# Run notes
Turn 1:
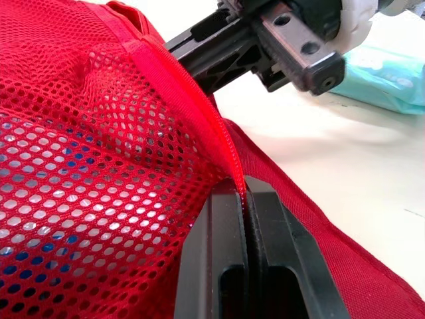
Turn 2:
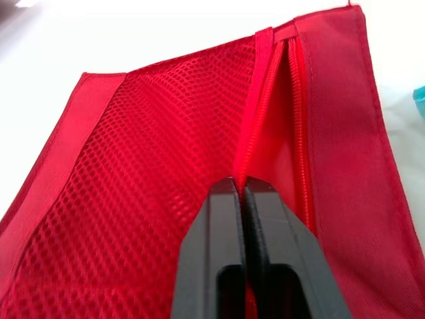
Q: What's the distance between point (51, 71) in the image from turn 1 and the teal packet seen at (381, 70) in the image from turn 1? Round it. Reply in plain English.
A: Best guess: 25 cm.
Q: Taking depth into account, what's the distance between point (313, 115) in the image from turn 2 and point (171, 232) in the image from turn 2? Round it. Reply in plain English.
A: The distance is about 8 cm.
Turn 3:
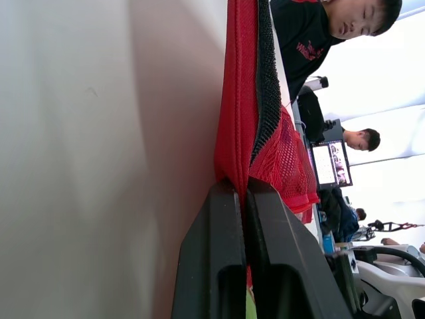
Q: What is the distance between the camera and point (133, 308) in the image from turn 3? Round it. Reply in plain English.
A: Maybe 7 cm.
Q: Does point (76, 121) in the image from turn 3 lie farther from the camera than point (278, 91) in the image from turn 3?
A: Nope
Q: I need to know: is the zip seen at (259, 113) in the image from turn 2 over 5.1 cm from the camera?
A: Yep
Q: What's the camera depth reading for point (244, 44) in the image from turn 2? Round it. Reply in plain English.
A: Around 14 cm.
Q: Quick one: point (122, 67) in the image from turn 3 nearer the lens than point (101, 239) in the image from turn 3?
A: Nope
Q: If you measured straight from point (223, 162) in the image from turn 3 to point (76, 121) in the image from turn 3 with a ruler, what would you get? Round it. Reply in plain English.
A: Estimated: 5 cm.
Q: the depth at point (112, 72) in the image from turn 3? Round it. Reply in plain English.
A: About 9 cm.
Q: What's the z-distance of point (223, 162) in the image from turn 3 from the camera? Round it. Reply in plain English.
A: Depth: 8 cm.
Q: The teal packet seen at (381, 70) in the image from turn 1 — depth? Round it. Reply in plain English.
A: I'd say 23 cm.
